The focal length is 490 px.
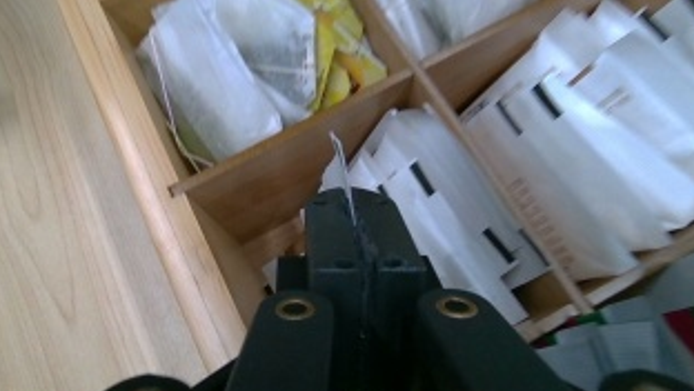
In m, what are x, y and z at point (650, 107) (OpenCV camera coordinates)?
(0.077, -0.022, 0.129)

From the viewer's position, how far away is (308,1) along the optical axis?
0.141 metres

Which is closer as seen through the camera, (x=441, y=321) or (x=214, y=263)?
(x=441, y=321)

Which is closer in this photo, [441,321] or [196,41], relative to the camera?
[441,321]

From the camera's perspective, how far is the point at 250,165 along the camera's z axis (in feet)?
0.411

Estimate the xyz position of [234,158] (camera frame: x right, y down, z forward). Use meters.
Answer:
(-0.029, -0.009, 0.122)

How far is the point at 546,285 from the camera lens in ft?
0.378

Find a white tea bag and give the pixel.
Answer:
(339, 158)

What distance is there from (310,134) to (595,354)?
0.080 meters

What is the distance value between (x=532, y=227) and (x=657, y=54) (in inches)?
2.24

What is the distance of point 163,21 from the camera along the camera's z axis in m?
0.137

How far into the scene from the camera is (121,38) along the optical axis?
0.463 feet

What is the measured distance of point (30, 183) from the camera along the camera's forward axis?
7.91 inches

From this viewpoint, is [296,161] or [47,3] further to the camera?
[47,3]

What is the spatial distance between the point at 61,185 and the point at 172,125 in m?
0.093

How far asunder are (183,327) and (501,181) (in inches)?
5.08

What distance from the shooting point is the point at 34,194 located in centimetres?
19.9

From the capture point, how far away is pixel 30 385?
6.91 inches
